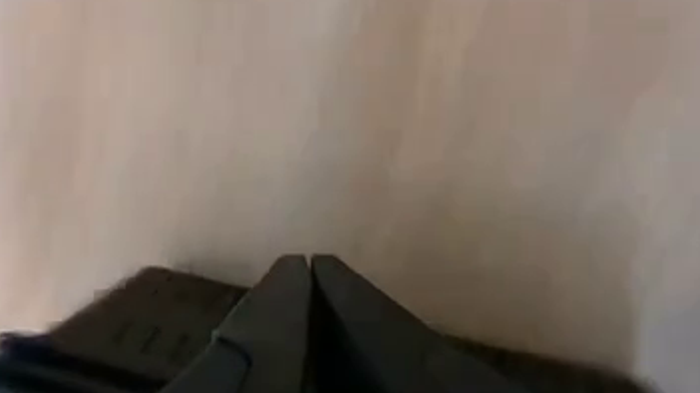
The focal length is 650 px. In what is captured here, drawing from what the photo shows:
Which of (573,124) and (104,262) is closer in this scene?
(573,124)

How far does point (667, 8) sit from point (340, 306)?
0.10m

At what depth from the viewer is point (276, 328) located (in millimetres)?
77

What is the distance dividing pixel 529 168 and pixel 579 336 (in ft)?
0.16

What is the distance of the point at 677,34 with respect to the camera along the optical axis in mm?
144

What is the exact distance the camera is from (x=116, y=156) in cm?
17.3

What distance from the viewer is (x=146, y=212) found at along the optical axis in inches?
7.05

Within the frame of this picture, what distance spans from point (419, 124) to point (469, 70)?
0.02 metres

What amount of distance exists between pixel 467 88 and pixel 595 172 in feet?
0.12

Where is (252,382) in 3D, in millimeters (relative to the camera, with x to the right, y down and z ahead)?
(-10, 18, 63)

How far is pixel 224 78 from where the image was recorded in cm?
15.9

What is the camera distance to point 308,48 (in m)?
0.15

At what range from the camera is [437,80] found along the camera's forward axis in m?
0.15

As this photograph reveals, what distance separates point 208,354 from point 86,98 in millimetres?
121

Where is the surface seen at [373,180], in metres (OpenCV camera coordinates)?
(0.005, -0.004, 0.167)

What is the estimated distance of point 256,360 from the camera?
0.07 m

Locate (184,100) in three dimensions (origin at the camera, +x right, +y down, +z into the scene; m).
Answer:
(-0.043, -0.025, 0.163)

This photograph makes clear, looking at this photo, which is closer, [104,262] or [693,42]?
[693,42]

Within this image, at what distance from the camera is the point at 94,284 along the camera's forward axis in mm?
192

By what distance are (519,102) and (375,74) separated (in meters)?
0.03
